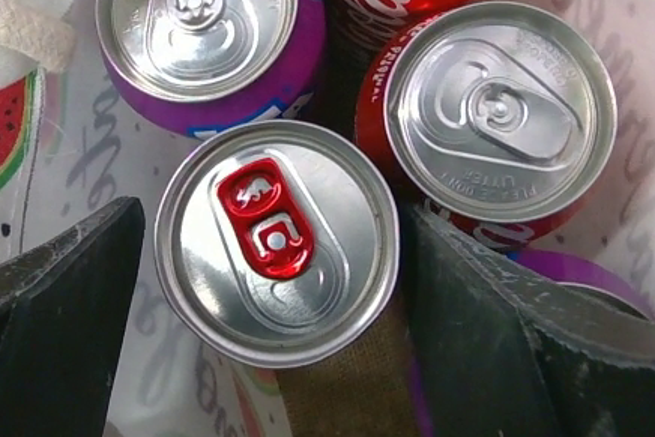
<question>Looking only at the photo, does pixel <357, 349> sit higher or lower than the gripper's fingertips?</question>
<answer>lower</answer>
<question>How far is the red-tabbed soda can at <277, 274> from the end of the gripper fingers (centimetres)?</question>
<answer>3.1 cm</answer>
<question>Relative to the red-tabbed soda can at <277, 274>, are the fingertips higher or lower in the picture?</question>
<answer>higher</answer>
